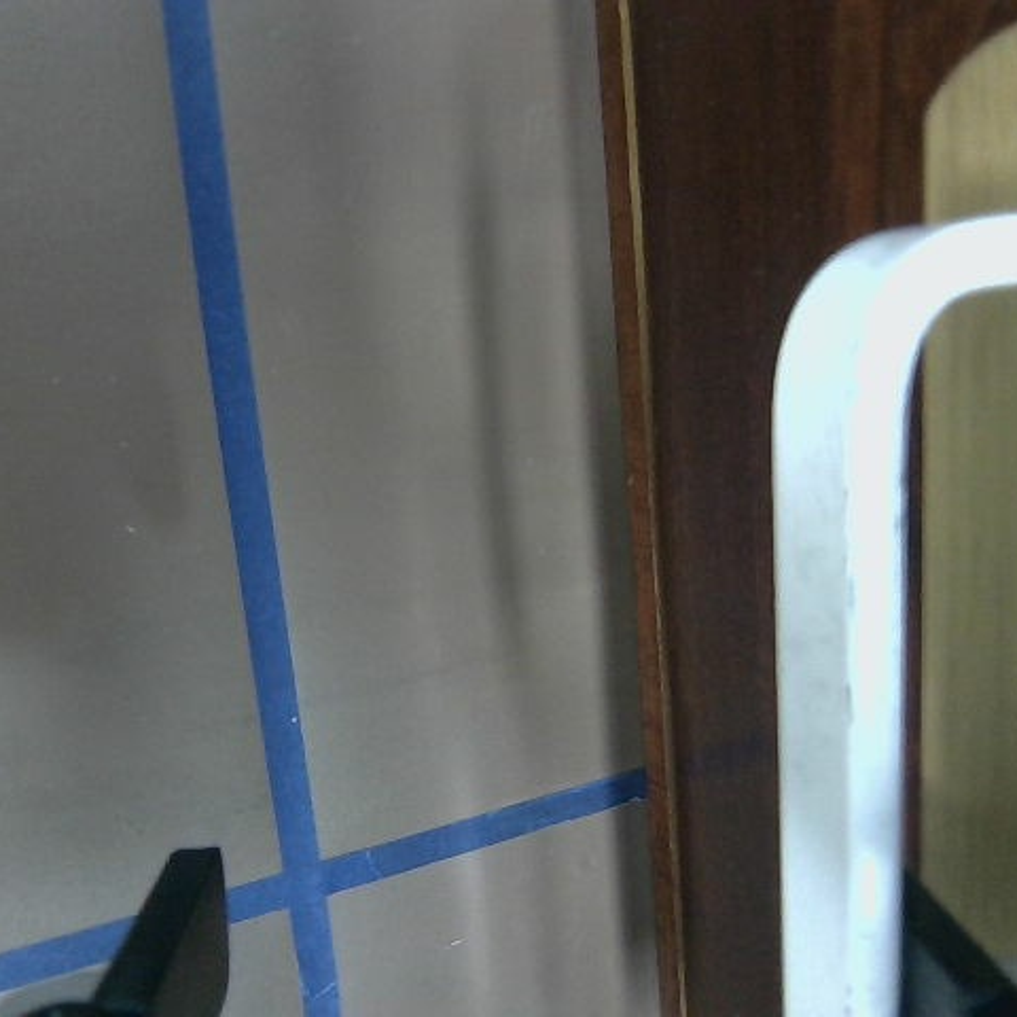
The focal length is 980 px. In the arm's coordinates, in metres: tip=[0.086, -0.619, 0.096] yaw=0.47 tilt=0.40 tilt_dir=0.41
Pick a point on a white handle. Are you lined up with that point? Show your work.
White handle: at (869, 306)
Spot straight below the gripper: (341, 692)
Error right in the picture ≈ 0.036 m
Error up in the picture ≈ 0.087 m
Picture right, in the arm's axes = (cos(yaw), sin(yaw)) = (cos(0.47), sin(0.47)) = (0.892, 0.453)
Picture up, in the arm's axes = (-sin(yaw), cos(yaw)) = (-0.453, 0.892)
Move = error right · picture right + error up · picture up = 0.036 · (0.892, 0.453) + 0.087 · (-0.453, 0.892) = (-0.007, 0.094) m
Goal = tip + move = (0.086, -0.619) + (-0.007, 0.094) = (0.079, -0.525) m
Length of the move = √((-0.007)² + 0.094²) = 0.094 m
Lined up (within 0.02 m)? 0.094 ≥ 0.02, so no
